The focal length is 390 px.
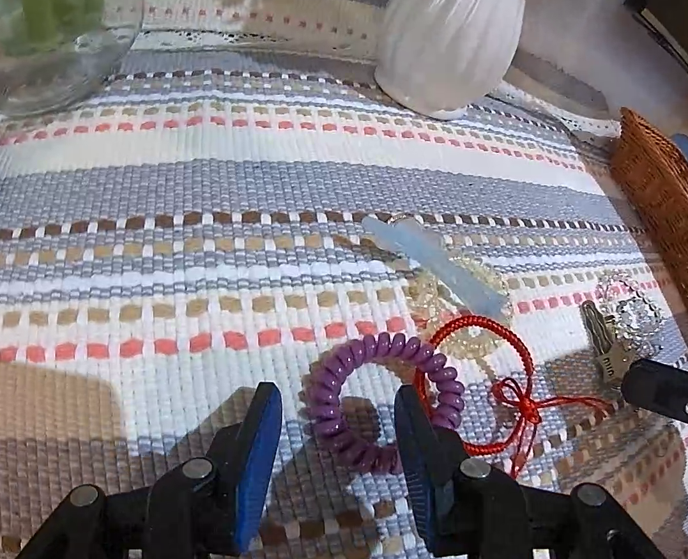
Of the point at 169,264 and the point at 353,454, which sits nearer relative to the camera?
the point at 353,454

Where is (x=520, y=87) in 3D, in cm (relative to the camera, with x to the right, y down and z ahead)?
(17.9, -19.6, 33.7)

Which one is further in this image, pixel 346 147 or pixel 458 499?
pixel 346 147

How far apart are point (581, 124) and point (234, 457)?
462mm

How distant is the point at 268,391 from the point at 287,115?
6.40 inches

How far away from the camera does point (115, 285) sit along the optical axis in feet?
0.429

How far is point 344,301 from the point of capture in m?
0.158

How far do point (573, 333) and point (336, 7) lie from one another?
28.8cm

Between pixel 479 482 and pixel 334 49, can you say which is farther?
pixel 334 49

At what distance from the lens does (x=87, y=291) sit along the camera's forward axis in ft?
0.413

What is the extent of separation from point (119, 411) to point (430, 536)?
102mm

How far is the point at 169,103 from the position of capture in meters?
0.193

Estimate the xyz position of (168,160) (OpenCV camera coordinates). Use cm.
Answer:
(-8.4, -5.8, 17.0)

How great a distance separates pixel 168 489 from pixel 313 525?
0.059 m

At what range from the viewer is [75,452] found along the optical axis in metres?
0.096

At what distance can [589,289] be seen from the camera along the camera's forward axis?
0.215 metres

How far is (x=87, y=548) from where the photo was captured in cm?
4.8

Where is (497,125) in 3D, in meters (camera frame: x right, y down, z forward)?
(0.127, -0.128, 0.290)

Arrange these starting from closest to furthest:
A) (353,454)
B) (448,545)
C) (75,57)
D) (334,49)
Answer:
(448,545), (353,454), (75,57), (334,49)

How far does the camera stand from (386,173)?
0.685 ft

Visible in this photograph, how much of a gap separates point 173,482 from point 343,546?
0.067m

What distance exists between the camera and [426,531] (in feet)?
0.221

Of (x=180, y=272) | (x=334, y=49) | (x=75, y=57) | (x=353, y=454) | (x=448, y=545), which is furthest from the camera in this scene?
(x=334, y=49)
